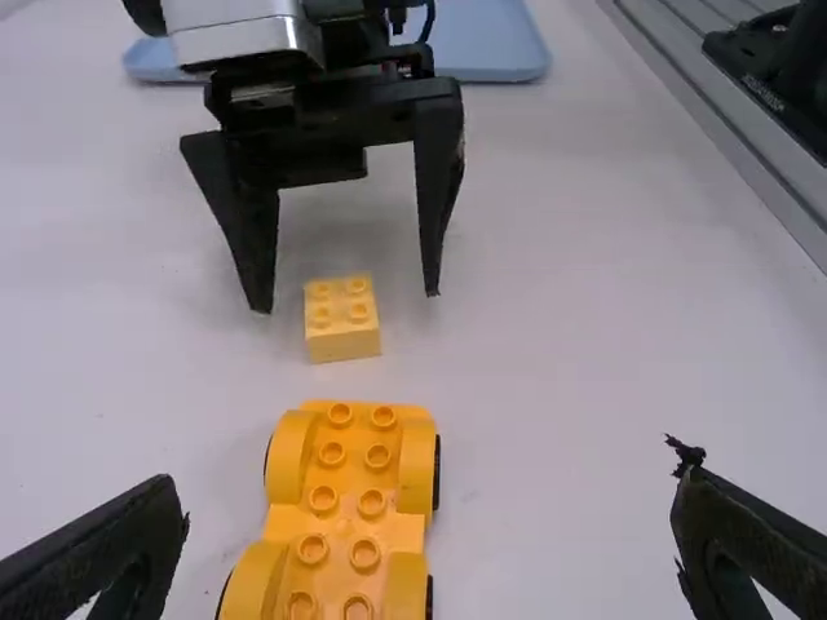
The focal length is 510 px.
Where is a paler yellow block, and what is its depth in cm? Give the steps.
Location: (340, 306)
Edges: (336, 279), (345, 359)
Size in the image = sqrt((345 - 336)**2 + (359 - 279)**2) = 81 px
Real size ~ 3.8 cm
Distance from the camera = focal length * real size / size in the image = 510 * 3.8 / 81 = 23.9 cm
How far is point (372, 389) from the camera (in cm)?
22.2
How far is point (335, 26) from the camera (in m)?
0.173
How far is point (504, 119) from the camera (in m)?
0.400
